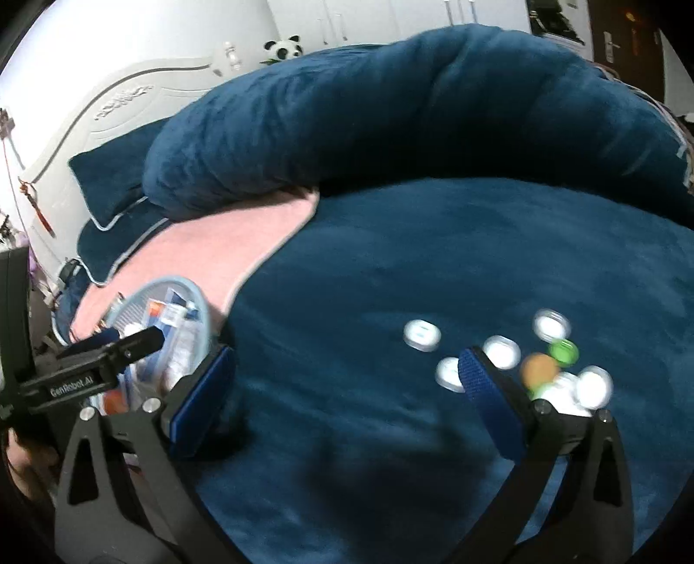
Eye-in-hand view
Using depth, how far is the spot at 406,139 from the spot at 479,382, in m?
They're about 0.44m apart.
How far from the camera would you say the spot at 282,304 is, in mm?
The spot at 282,304 sits about 358mm away.
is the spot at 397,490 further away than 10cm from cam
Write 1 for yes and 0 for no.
1
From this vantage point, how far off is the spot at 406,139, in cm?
I'd say 42cm.
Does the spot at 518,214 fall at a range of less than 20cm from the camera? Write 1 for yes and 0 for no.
0
